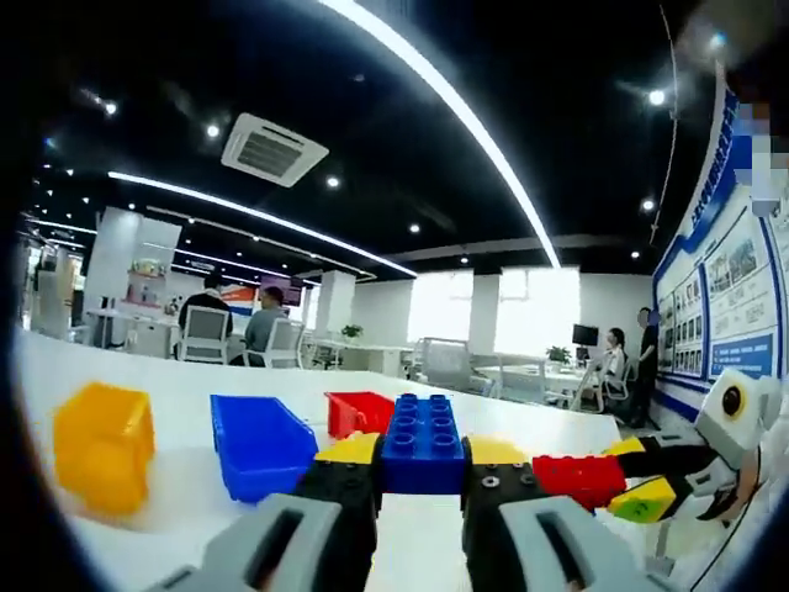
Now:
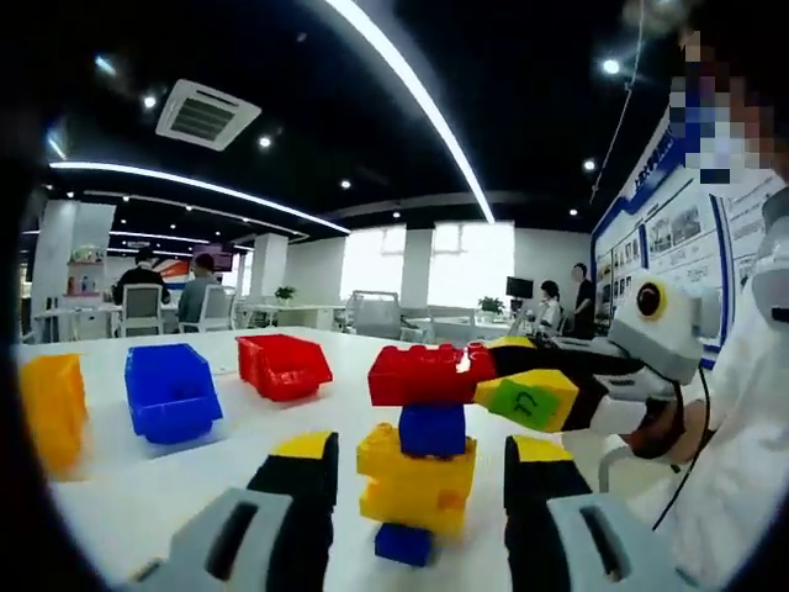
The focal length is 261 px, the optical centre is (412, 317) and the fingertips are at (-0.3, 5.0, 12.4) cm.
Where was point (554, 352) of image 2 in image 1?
[657, 451]
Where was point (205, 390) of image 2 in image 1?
[304, 457]
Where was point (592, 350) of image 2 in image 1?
[682, 443]
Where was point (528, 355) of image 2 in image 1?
[641, 453]
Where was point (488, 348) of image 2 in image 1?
[615, 456]
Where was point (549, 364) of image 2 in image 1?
[655, 467]
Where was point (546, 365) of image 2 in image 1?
[655, 470]
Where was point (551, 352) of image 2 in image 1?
[655, 452]
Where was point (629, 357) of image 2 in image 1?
[708, 446]
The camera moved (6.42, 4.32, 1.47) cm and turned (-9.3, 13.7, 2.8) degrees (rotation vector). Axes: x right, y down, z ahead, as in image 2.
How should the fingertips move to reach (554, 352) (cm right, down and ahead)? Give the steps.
In image 1: (657, 451)
Lens distortion: too large to triangulate
Depth by eye ≈ 14.7 cm
Right of the camera ≈ 9.0 cm
Down from the camera ≈ 2.2 cm
Offset = (right, down, depth) − fingertips = (9.0, 2.2, 14.7) − (-0.3, 5.0, 12.4) = (9.3, -2.8, 2.3) cm
Would the fingertips close on that exact spot? no
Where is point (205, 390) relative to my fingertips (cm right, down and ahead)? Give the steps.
In image 1: (304, 457)
Lens distortion: too large to triangulate
Depth by eye ≈ 22.0 cm
Right of the camera ≈ -23.7 cm
Down from the camera ≈ 8.3 cm
Offset = (right, down, depth) − fingertips = (-23.7, 8.3, 22.0) − (-0.3, 5.0, 12.4) = (-23.4, 3.3, 9.6) cm
Would the fingertips close on that exact spot? no
